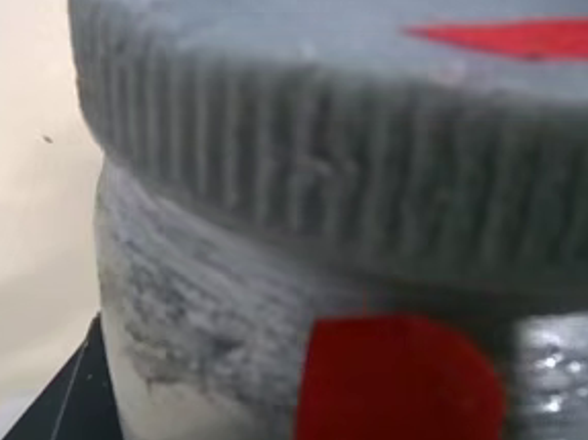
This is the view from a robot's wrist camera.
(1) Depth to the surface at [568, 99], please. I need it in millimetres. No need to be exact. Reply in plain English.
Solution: Close to 46 mm.
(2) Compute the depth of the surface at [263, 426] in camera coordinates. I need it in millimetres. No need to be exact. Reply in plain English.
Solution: Depth: 55 mm.
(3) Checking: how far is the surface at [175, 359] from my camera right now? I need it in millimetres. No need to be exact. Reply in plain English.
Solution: 56 mm from the camera.
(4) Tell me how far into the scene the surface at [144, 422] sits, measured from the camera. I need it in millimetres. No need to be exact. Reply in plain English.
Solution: The camera is 59 mm from the surface at [144, 422].
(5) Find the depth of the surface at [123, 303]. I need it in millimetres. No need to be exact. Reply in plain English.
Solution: Close to 58 mm.
